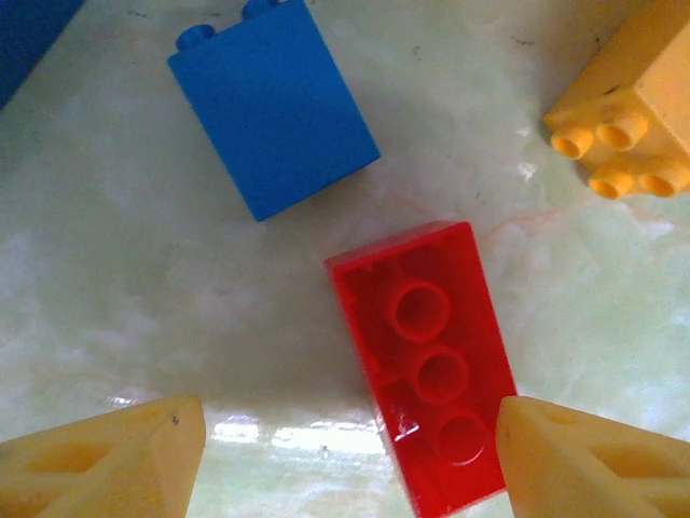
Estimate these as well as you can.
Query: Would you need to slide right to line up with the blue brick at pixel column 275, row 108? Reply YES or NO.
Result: NO.
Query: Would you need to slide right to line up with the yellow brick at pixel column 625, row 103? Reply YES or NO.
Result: YES.
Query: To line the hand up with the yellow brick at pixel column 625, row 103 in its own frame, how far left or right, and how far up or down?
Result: Right: 5.8 cm, up: 5.8 cm.
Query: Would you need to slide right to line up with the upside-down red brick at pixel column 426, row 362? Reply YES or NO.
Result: YES.
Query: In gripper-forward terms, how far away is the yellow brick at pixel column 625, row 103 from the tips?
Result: About 2.7 cm.
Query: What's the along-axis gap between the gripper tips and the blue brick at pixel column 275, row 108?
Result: About 2.6 cm.
